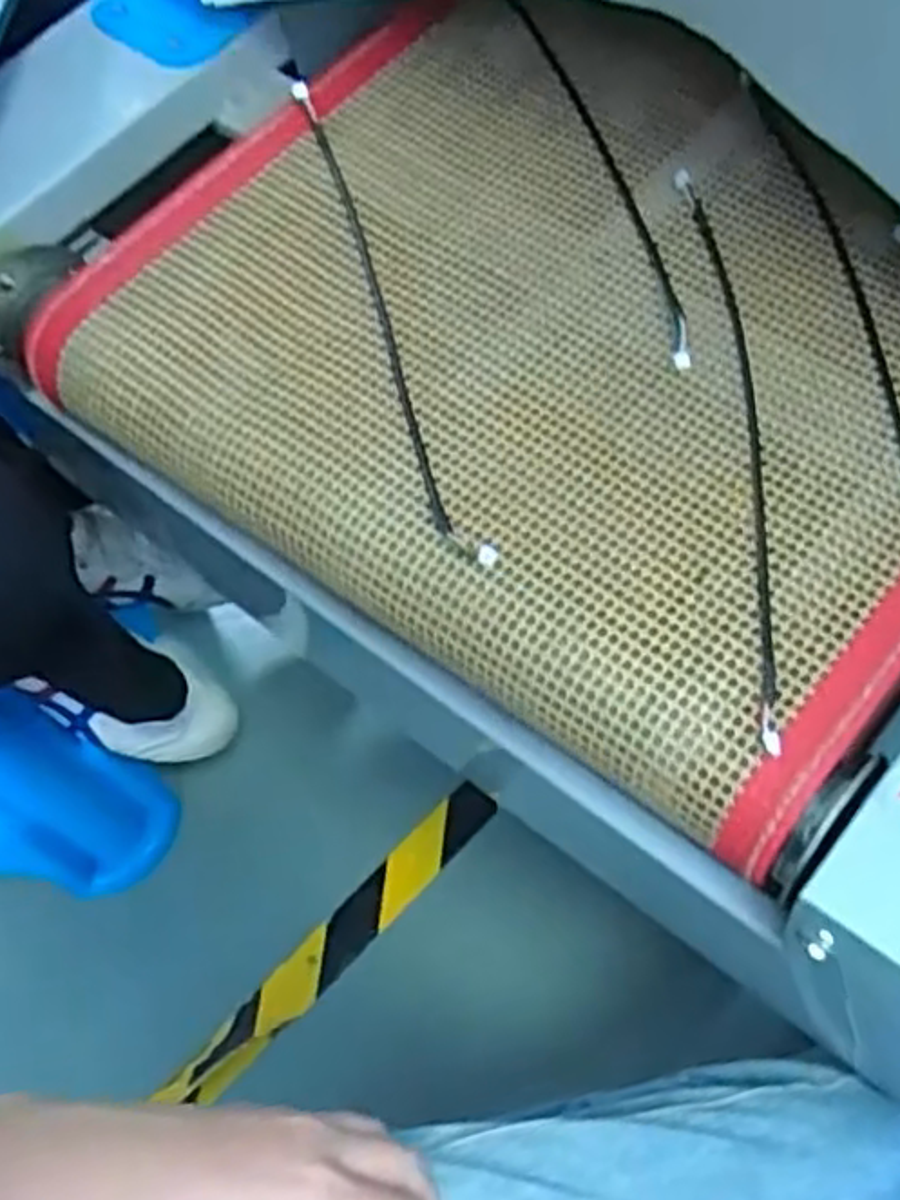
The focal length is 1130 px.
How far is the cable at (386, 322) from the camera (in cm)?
47.3
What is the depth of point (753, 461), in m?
0.441
